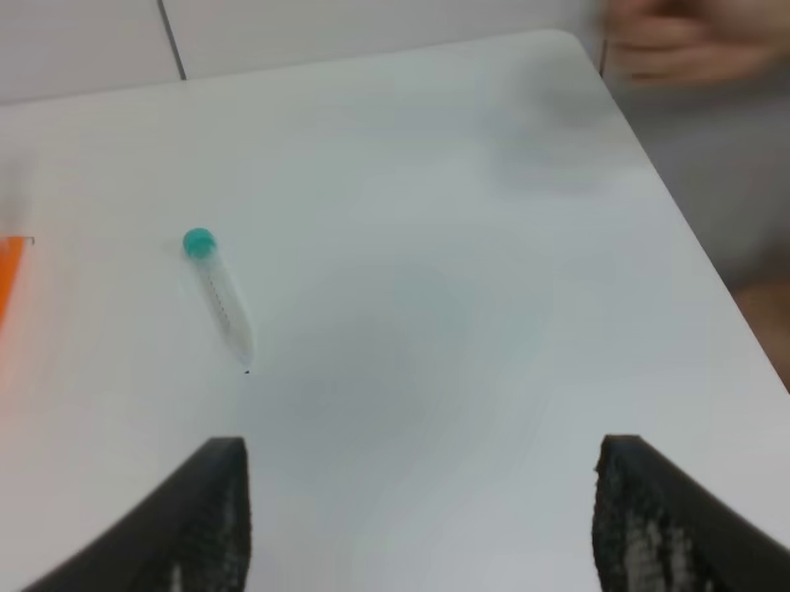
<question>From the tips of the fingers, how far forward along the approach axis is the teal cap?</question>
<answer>41.8 centimetres.</answer>
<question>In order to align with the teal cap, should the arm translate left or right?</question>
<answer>Left.</answer>
